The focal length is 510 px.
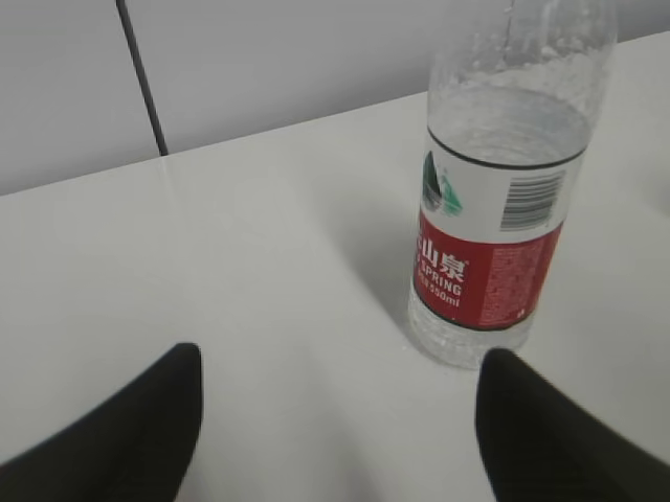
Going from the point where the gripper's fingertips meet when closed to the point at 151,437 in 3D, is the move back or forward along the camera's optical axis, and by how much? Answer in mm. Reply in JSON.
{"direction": "back", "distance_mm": 29}

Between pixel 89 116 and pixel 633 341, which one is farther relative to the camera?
pixel 89 116

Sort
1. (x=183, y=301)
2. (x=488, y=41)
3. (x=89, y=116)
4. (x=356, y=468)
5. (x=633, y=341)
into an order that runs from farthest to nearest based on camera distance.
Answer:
1. (x=89, y=116)
2. (x=183, y=301)
3. (x=633, y=341)
4. (x=356, y=468)
5. (x=488, y=41)

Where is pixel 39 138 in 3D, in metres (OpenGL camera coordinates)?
(-0.230, 0.074, -0.404)

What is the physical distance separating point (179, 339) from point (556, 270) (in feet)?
0.722

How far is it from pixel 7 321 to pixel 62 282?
0.118ft

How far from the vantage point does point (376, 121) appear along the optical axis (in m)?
0.469

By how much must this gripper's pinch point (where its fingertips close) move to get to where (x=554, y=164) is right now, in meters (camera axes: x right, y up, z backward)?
(0.074, 0.060, -0.062)

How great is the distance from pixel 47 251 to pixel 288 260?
161 mm

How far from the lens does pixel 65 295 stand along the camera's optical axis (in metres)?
0.309

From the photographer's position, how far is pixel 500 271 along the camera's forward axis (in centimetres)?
20.9

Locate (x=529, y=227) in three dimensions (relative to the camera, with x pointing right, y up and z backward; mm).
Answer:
(74, 2, -196)

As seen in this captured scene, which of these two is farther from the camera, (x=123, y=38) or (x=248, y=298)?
(x=123, y=38)

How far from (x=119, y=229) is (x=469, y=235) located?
0.839 feet

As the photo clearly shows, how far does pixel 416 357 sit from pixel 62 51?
32.9 cm

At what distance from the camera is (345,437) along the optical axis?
23.1 cm

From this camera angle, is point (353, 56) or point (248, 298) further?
point (353, 56)

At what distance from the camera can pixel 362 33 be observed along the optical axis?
0.478m

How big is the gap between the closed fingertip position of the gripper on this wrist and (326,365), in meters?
0.146

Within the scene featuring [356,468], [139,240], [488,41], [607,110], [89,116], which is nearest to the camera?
[488,41]

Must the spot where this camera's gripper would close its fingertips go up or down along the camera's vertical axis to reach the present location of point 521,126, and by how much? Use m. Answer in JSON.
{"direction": "up", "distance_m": 0.072}

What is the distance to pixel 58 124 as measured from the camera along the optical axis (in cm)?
40.5

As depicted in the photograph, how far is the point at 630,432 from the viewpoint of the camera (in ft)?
0.741

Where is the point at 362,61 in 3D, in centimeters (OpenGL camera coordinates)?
(2.7, 16.5, -49.4)

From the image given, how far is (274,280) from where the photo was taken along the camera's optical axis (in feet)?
1.024

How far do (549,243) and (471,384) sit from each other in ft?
0.270

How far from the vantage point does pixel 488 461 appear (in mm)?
112
